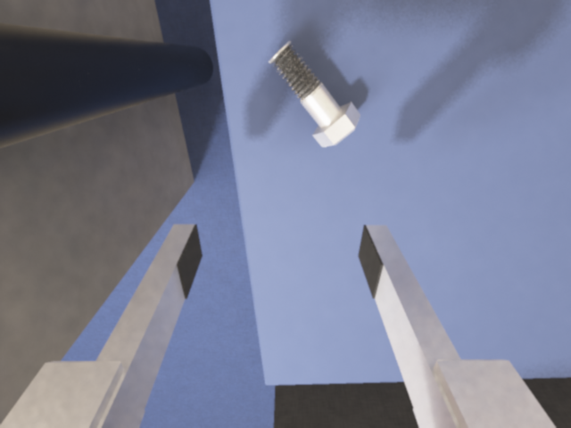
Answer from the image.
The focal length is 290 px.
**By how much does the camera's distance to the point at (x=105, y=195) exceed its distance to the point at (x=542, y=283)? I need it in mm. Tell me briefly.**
Approximately 230 millimetres.

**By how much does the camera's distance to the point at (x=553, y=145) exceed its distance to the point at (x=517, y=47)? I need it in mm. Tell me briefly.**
Approximately 27 millimetres.

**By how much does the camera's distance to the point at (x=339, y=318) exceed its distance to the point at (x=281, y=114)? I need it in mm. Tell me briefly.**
Approximately 87 millimetres.

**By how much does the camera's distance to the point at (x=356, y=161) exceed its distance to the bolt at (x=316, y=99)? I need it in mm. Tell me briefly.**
Approximately 38 millimetres.

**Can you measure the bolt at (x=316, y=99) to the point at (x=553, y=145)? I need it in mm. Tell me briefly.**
Somewhere around 164 millimetres.

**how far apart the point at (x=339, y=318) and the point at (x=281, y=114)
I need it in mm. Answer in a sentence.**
I'd say 190 millimetres.

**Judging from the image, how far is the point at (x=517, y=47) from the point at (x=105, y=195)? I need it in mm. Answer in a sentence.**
I get 535 millimetres.

